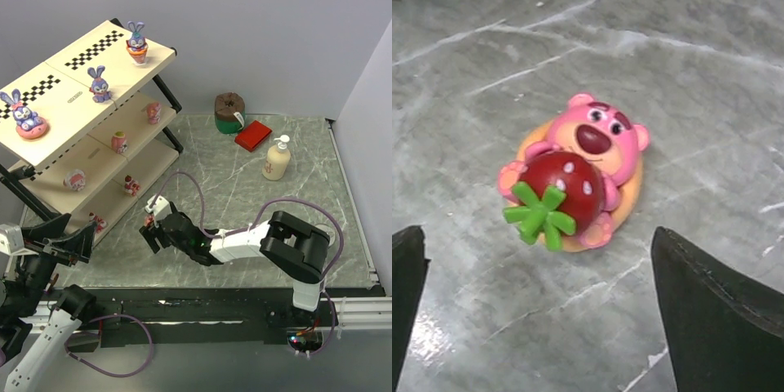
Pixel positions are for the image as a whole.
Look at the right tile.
fingertips to the red strawberry at (575, 184) along approach axis (centimetres): 1.6
the red strawberry at (575, 184) side relative to gripper (left/right): right
